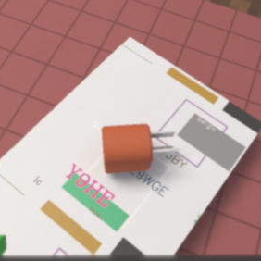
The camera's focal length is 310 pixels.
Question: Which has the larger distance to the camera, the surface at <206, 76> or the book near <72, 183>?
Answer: the surface at <206, 76>

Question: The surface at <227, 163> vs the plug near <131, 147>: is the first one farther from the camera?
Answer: yep

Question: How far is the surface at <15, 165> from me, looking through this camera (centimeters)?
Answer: 21.2 centimeters

